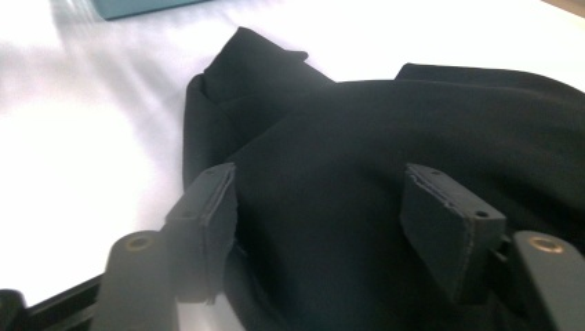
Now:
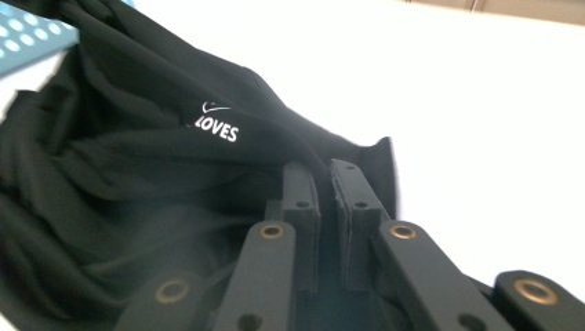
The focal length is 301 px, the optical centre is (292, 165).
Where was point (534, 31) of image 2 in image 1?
out of view
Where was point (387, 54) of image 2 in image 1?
out of view
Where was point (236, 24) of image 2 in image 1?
[465, 23]
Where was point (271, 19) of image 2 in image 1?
[511, 31]
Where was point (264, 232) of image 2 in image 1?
moved
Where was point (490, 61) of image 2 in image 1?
out of view
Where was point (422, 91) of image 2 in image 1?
out of view
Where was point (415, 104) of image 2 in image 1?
out of view
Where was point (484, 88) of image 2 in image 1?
out of view
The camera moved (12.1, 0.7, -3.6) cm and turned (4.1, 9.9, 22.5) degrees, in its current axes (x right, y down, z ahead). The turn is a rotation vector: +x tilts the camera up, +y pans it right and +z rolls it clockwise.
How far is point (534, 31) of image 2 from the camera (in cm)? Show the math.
In image 1: out of view, so can't triangulate
Depth by eye: about 32.6 cm
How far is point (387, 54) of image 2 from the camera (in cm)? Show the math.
In image 1: out of view, so can't triangulate
Depth by eye: about 28.0 cm
